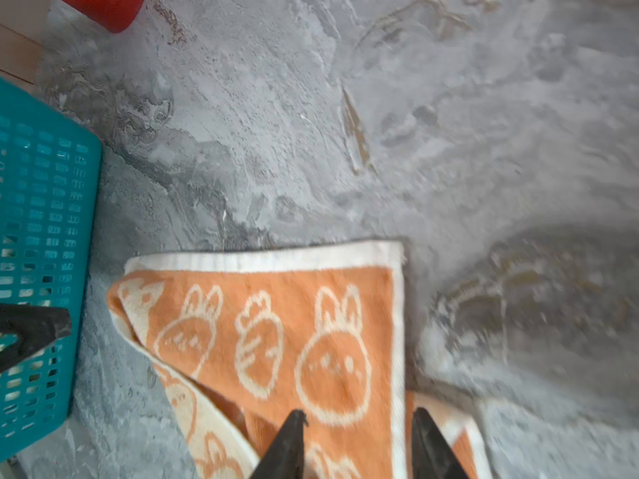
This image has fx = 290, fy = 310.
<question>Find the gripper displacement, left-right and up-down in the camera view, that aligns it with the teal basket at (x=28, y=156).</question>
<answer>0.272 m to the left, 0.048 m up</answer>
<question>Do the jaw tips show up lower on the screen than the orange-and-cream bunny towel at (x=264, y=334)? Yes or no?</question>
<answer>Yes</answer>
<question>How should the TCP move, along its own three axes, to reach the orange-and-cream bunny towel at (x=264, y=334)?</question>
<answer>0.056 m to the left, 0.035 m down, 0.083 m forward</answer>
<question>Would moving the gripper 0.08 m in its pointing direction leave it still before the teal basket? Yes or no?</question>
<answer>Yes</answer>
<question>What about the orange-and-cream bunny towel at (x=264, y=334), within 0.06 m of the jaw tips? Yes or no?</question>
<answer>No</answer>
